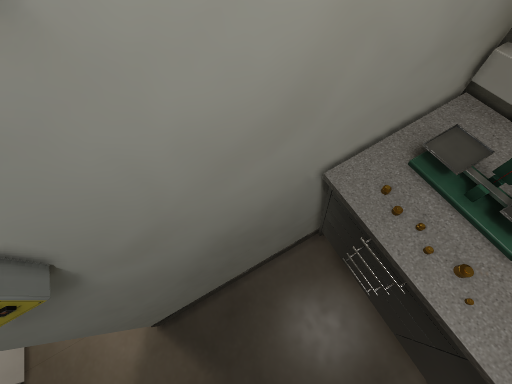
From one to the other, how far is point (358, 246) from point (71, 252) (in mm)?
980

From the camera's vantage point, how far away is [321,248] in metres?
1.573

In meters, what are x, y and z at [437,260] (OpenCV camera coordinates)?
(0.498, 0.188, 0.633)

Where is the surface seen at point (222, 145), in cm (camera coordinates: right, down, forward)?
(-6.9, -9.6, 47.7)

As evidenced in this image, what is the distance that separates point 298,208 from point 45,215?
834mm

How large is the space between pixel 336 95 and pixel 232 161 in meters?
0.281

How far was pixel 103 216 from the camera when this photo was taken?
47.6 cm

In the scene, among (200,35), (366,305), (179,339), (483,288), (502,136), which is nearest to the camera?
(200,35)

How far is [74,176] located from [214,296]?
140.4cm

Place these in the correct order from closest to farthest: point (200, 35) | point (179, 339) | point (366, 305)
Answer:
point (200, 35) → point (366, 305) → point (179, 339)

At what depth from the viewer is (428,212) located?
2.260 ft

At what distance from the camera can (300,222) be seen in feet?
4.000

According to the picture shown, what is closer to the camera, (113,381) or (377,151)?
(377,151)

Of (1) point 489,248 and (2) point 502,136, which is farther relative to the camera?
(2) point 502,136

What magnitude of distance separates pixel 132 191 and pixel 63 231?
15.6 centimetres

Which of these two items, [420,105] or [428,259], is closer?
[428,259]

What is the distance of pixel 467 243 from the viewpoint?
0.637 metres

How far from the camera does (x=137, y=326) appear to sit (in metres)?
1.319

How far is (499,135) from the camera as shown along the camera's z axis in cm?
74.8

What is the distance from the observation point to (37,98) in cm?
26.9

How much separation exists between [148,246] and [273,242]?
0.750 meters

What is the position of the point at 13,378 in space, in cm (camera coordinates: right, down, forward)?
(-158.7, 122.0, 150.9)

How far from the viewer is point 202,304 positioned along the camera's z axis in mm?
1560
